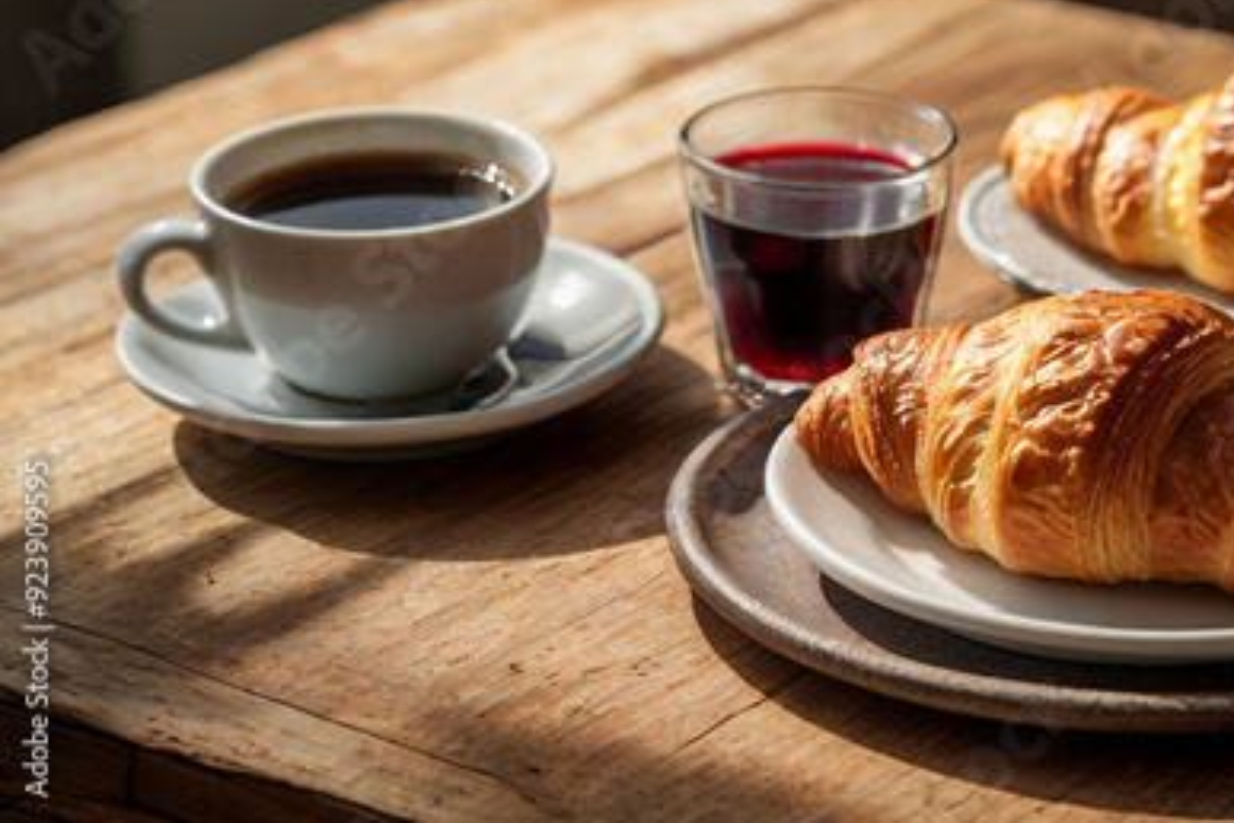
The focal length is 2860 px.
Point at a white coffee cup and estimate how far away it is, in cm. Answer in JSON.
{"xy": [358, 269], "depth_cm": 76.0}
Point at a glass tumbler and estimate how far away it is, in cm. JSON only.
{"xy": [811, 224], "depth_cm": 79.1}
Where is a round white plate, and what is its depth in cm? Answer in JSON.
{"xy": [1123, 607], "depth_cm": 66.4}
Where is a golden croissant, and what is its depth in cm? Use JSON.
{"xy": [1127, 451], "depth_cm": 65.9}
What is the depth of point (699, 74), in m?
1.068
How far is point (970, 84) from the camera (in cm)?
105.7
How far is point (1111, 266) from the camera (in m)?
0.875
